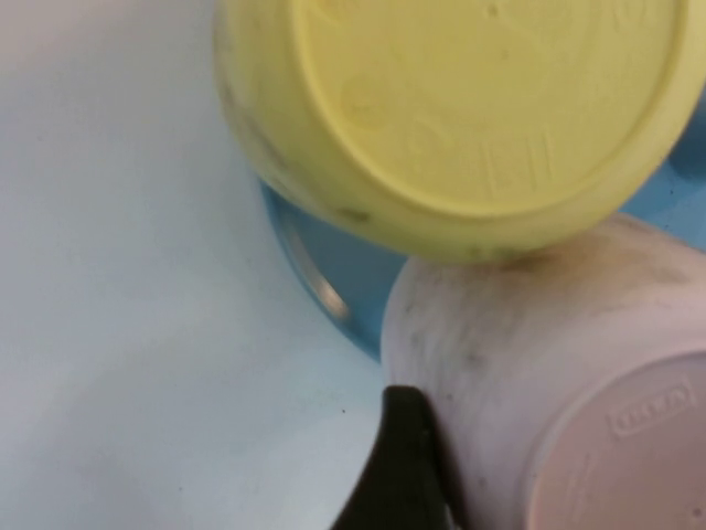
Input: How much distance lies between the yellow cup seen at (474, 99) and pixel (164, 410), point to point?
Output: about 206 mm
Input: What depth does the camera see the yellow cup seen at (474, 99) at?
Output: about 83 mm
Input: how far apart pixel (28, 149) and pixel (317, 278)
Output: about 111 mm
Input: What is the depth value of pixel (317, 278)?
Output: about 237 mm
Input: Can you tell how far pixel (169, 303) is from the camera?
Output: about 245 mm
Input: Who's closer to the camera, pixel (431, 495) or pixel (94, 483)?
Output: pixel (431, 495)
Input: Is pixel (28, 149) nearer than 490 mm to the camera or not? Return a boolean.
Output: true
